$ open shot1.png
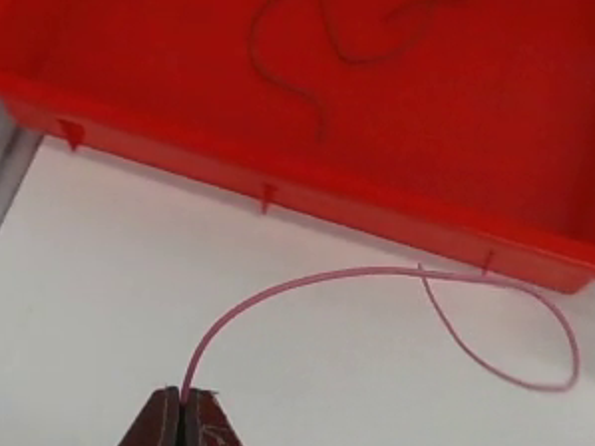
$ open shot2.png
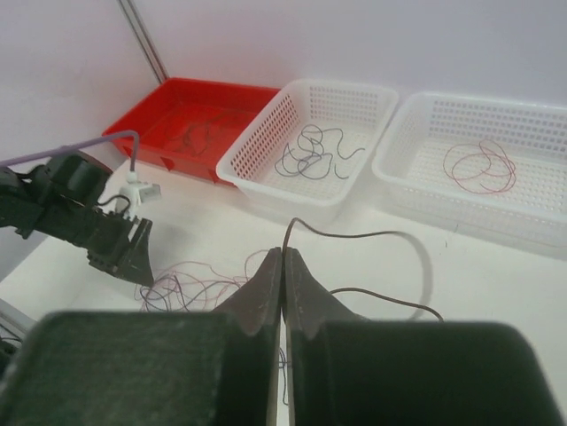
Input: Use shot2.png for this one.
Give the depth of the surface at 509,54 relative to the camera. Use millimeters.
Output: Somewhere near 585 millimetres.
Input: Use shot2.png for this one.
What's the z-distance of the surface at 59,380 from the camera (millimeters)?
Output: 29 millimetres from the camera.
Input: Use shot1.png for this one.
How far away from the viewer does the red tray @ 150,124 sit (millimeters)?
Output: Maybe 481 millimetres.
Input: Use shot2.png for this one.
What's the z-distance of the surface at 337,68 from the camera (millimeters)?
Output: Roughly 760 millimetres.
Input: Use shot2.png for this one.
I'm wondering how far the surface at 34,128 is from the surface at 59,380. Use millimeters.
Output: Best guess: 957 millimetres.
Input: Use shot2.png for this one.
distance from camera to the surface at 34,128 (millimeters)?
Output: It's 781 millimetres away.
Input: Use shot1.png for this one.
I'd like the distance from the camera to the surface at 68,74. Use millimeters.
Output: Close to 586 millimetres.
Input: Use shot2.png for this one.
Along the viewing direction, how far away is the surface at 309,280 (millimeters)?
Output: 103 millimetres, roughly.
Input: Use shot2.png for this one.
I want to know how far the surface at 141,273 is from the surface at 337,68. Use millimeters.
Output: It comes to 586 millimetres.
